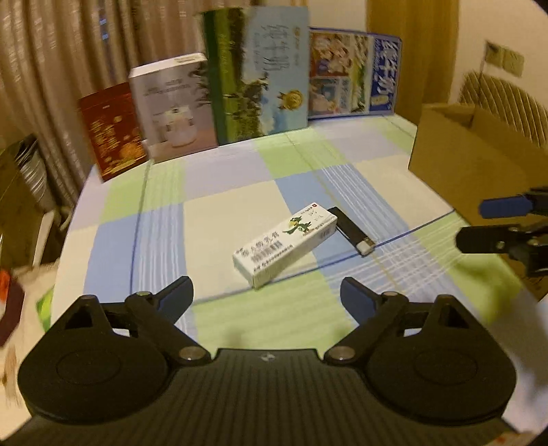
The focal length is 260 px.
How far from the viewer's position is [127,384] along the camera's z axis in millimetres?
43

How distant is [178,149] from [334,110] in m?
0.369

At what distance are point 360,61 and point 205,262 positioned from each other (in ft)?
1.802

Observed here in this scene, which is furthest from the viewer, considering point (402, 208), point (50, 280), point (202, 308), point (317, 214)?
point (50, 280)

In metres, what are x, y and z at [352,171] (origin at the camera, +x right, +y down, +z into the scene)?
(0.145, -0.080, 0.417)

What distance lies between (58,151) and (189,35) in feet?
3.058

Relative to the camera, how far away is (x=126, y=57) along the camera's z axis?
3.083 ft

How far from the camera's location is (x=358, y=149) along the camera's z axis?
471 millimetres

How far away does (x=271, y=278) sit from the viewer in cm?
27.0

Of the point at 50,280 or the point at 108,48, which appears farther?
the point at 108,48

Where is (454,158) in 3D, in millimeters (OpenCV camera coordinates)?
(281, -90, 304)

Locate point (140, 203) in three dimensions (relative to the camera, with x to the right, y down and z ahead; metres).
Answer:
(-0.202, -0.024, 0.375)

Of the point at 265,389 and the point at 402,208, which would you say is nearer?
the point at 265,389

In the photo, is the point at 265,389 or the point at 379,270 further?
the point at 379,270

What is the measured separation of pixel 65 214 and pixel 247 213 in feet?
4.603

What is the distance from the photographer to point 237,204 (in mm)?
365

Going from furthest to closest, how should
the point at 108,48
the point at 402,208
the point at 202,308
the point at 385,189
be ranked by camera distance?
the point at 108,48 > the point at 385,189 > the point at 402,208 > the point at 202,308

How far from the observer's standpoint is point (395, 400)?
40mm

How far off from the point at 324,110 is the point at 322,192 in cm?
29.0

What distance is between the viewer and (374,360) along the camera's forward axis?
54 mm

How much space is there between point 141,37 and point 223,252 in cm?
125.0

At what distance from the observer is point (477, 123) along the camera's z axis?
1.268ft

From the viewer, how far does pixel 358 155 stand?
45.2 cm
